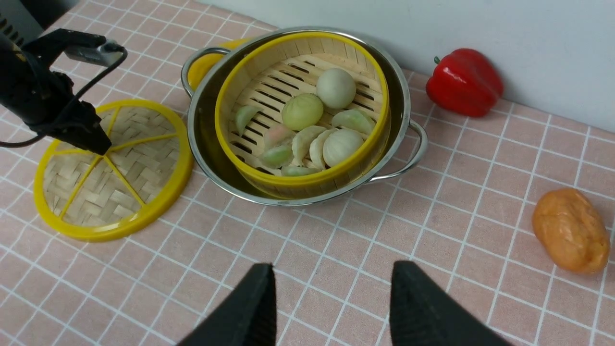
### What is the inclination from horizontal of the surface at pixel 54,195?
4°

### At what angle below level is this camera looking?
58°

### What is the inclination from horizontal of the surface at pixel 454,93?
80°

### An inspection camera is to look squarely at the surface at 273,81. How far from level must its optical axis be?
81°

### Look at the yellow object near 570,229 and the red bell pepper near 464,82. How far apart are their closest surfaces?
13.9 centimetres

